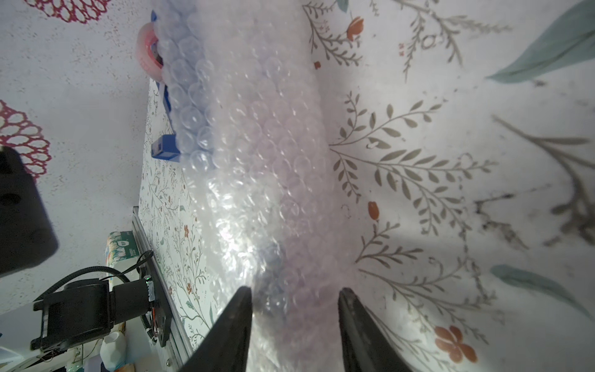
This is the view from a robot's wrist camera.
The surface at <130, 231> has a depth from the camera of 0.598 metres.
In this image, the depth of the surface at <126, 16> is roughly 0.505 metres.
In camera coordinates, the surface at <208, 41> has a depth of 0.101 metres.
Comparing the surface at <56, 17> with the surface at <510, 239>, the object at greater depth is the surface at <56, 17>.
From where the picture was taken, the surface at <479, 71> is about 0.087 metres away.
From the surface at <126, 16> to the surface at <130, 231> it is 0.520 metres.
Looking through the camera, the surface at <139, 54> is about 0.182 metres away.
